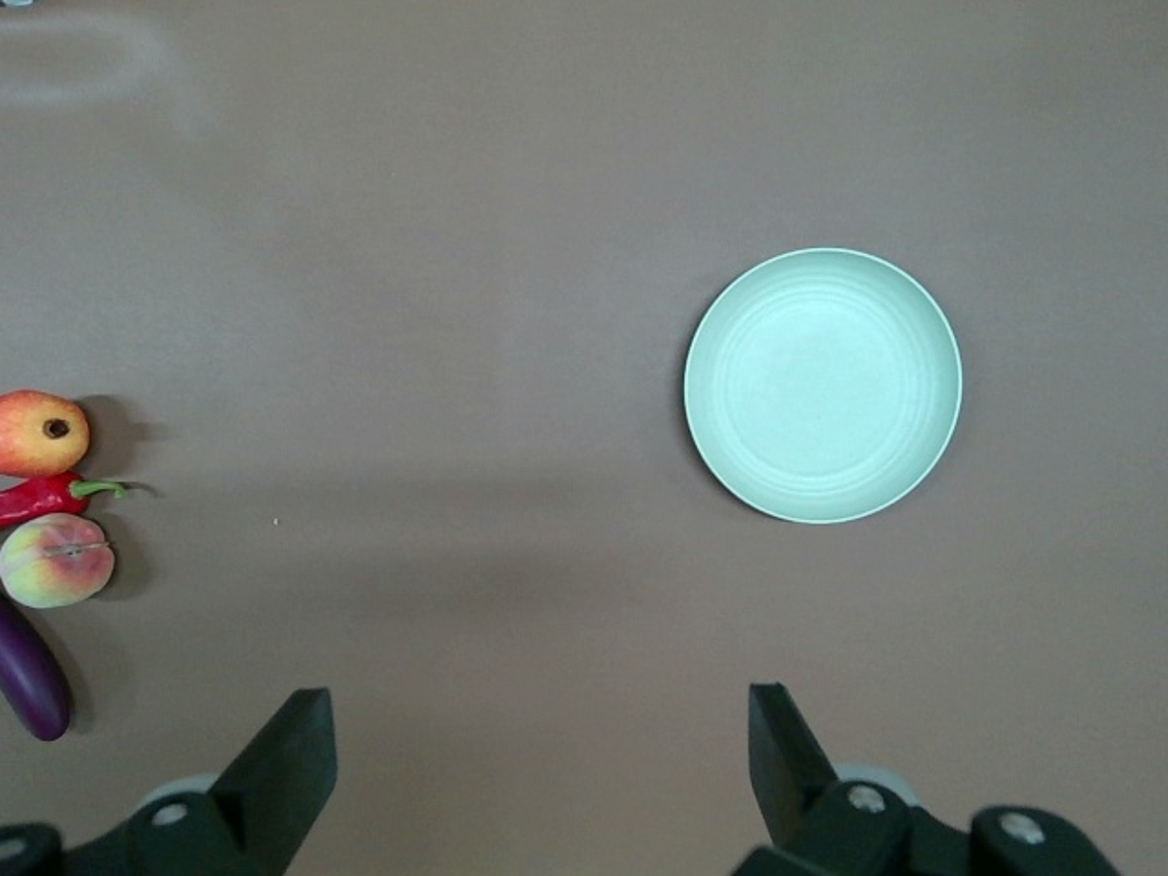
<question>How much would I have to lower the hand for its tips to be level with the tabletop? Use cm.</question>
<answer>About 45.2 centimeters</answer>
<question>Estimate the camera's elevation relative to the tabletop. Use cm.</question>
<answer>About 61.0 centimeters</answer>
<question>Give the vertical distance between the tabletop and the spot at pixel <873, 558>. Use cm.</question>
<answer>About 0.0 centimeters</answer>
